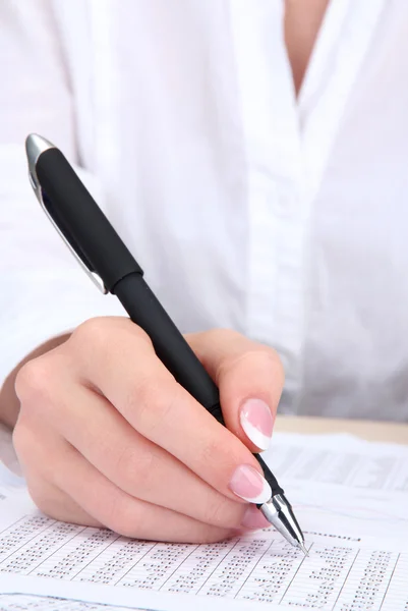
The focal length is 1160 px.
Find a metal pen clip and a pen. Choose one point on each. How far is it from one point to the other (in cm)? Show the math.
Metal pen clip: at (32, 158), depth ≈ 33.1 cm
Pen: at (132, 295), depth ≈ 31.7 cm
Offset across the image ≈ 4.9 cm
Depth offset = 33.1 − 31.7 = 1.4 cm
Total distance = √(offset across the image² + depth offset²) = √(4.9² + 1.4²) = 5.1 cm
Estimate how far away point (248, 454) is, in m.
0.299
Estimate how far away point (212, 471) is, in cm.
29.7
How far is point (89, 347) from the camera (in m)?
0.313
